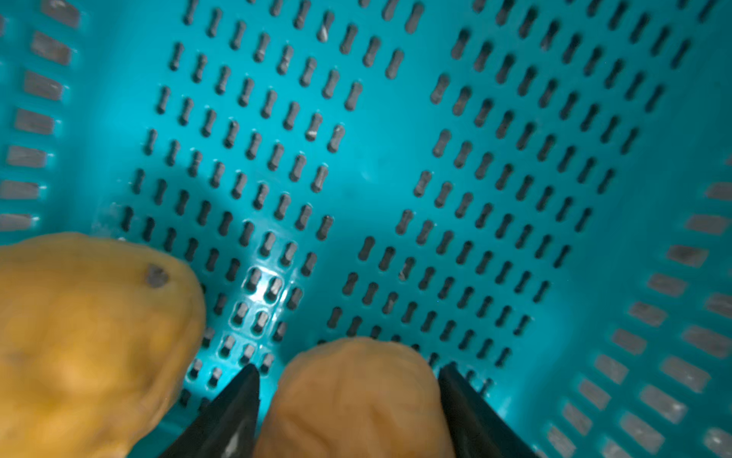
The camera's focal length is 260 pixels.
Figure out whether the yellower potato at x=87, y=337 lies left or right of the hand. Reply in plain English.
Left, I think.
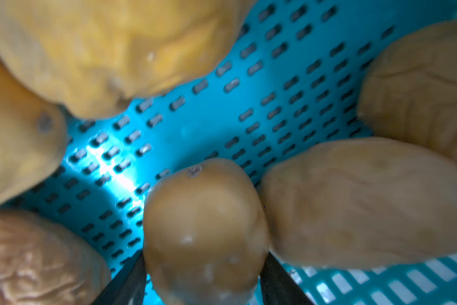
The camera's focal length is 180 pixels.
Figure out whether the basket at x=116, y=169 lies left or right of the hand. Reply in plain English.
Left, I think.
